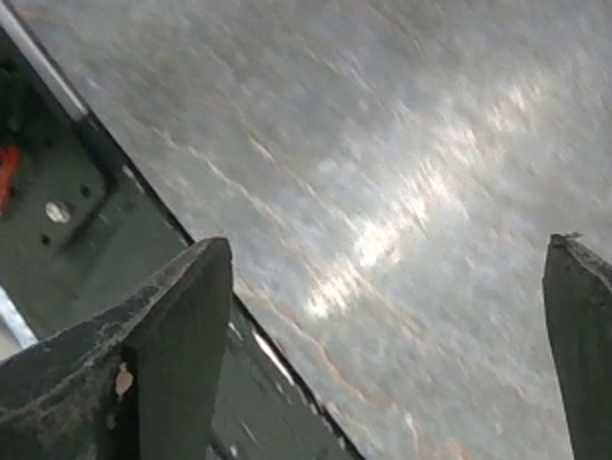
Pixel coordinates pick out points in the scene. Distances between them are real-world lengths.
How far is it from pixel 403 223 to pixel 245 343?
10.9cm

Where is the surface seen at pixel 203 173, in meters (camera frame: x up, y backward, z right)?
(0.032, -0.432, -0.055)

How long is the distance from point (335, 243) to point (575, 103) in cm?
13.6

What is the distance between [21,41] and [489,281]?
1.055 ft

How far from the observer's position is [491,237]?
358 mm

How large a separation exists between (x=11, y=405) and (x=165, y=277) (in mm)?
49

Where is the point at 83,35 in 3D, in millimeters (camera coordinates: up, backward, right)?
(116, -470, -131)

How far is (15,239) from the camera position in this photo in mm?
487

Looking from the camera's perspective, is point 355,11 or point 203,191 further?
point 203,191

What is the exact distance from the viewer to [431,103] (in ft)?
1.212

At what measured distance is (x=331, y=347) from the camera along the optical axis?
0.399 meters

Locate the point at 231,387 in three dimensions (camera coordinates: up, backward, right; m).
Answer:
(-0.082, -0.426, -0.038)

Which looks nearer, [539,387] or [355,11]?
[539,387]

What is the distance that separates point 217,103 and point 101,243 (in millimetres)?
108

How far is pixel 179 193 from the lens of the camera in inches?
17.31

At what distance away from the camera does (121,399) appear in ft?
0.314

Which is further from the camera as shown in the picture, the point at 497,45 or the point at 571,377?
the point at 497,45

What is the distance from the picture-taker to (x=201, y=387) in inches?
5.21

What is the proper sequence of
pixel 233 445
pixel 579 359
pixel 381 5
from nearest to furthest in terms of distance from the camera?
pixel 579 359
pixel 381 5
pixel 233 445

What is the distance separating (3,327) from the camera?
0.500 m

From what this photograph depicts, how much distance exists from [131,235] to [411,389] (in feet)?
0.593

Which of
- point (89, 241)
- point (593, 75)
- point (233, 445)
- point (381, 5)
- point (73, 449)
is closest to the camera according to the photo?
point (73, 449)

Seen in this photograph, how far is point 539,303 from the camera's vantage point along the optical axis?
34.8 centimetres
